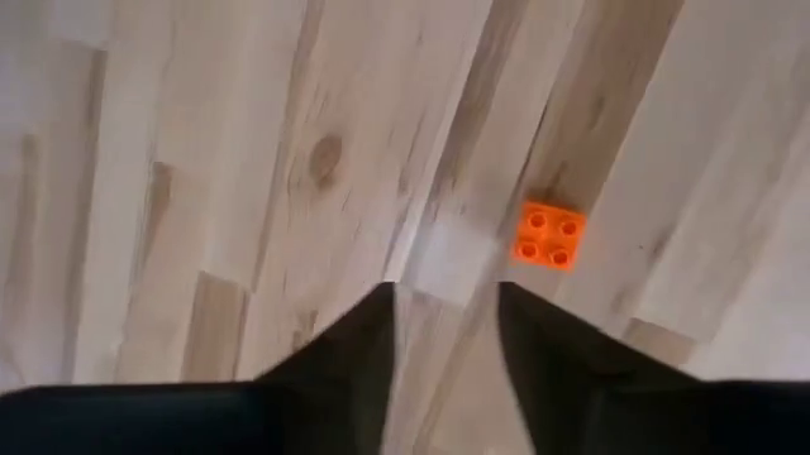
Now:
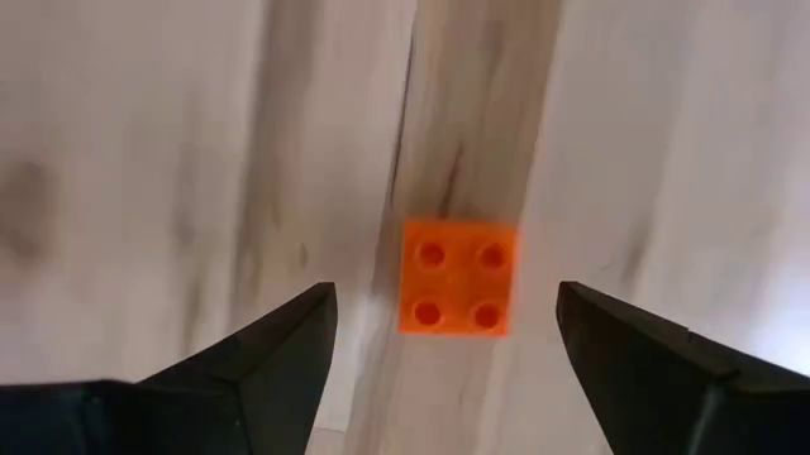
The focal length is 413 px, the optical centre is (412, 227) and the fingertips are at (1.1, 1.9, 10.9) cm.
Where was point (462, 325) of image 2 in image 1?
[546, 260]
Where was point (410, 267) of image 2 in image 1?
[524, 225]
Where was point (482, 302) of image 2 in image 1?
[559, 251]
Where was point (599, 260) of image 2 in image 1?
[636, 242]
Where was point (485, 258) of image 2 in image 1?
[565, 228]
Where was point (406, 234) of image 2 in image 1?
[524, 208]
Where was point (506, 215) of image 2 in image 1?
[582, 208]
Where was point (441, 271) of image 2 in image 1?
[540, 230]
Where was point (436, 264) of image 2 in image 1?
[538, 226]
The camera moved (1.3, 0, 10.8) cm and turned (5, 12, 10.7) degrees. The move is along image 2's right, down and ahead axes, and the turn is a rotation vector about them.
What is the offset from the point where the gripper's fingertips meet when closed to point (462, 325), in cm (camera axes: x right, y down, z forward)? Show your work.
Match in image 1: (546, 260)
Lens distortion: small
With the camera's turn undone = (546, 260) rotated by (-5, -12, -10.7) degrees = (463, 277)
Disparity in y = 277 − 325 = -48 px
Pixels from centre = 277 − 227 = 50 px
Depth = (focal length × move down − pixels from centre × move ahead) ÷ disparity = (413 × 0 − 50 × 10.8) ÷ (-48) = (0 − 540) ÷ (-48) = -540 ÷ (-48) = 11.2 cm
Right of the camera = (x − centre x) × depth ÷ focal length = (462 − 412) × 11.2 ÷ 413 = 1.4 cm
Down from the camera = (y − centre y) × depth ÷ focal length = (325 − 227) × 11.2 ÷ 413 = 2.7 cm
From the fingertips = (right, down, depth) − fingertips = (1.4, 2.7, 11.2) − (1.1, 1.9, 10.9) = (0.3, 0.8, 0.3) cm
Is that point where the fingertips would close? yes
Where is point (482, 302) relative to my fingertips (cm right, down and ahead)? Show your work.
Match in image 1: (559, 251)
Lens distortion: small
With the camera's turn undone = (559, 251) rotated by (-5, -12, -10.7) degrees = (473, 266)
Disparity in y = 266 − 302 = -36 px
Pixels from centre = 266 − 227 = 39 px
Depth = (focal length × move down − pixels from centre × move ahead) ÷ disparity = (413 × 0 − 39 × 10.8) ÷ (-36) = (0 − 421.2) ÷ (-36) = -421.2 ÷ (-36) = 11.7 cm
Right of the camera = (x − centre x) × depth ÷ focal length = (482 − 412) × 11.7 ÷ 413 = 2.0 cm
Down from the camera = (y − centre y) × depth ÷ focal length = (302 − 227) × 11.7 ÷ 413 = 2.1 cm
From the fingertips = (right, down, depth) − fingertips = (2.0, 2.1, 11.7) − (1.1, 1.9, 10.9) = (0.9, 0.2, 0.8) cm
Is that point where the fingertips would close? maybe
